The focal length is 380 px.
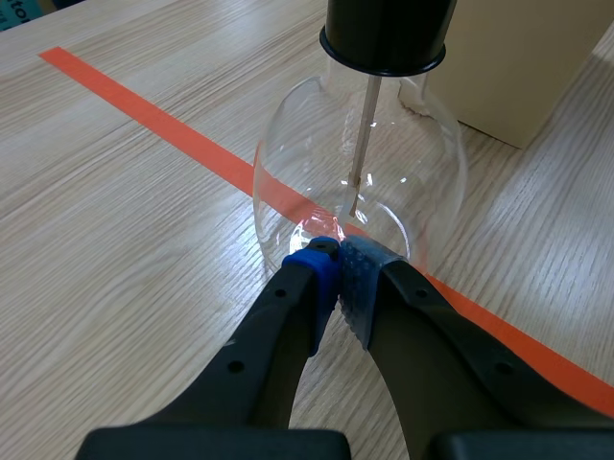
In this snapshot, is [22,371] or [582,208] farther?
[582,208]

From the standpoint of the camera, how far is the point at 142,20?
0.355m

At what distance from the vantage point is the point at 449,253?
0.213m

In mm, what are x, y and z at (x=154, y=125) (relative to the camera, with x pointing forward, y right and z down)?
(269, -111, -81)

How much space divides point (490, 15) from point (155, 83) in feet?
0.794

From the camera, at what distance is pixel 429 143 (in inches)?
5.35

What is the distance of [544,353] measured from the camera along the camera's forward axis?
18.0 centimetres

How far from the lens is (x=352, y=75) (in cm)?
11.3

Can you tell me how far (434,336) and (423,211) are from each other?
0.280ft

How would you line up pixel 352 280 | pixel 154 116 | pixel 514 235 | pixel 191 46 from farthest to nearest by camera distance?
pixel 191 46
pixel 154 116
pixel 514 235
pixel 352 280

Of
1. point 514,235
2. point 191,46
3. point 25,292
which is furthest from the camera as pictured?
point 191,46

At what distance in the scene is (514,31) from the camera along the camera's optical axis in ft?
0.717

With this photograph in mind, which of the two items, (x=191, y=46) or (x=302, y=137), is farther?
(x=191, y=46)

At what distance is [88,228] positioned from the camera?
217 mm

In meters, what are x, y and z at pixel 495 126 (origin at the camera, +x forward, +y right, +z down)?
(0.263, 0.130, -0.079)

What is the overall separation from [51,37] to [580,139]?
448 mm

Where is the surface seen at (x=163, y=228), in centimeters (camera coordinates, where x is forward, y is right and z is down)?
(21.8, -8.5, -0.5)

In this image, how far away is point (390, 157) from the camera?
134mm

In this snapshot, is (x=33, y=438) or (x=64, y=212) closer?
(x=33, y=438)

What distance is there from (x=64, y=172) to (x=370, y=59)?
0.222 metres

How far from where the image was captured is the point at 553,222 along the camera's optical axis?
0.227 m

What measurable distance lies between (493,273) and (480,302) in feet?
0.068

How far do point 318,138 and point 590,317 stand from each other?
17.0 centimetres
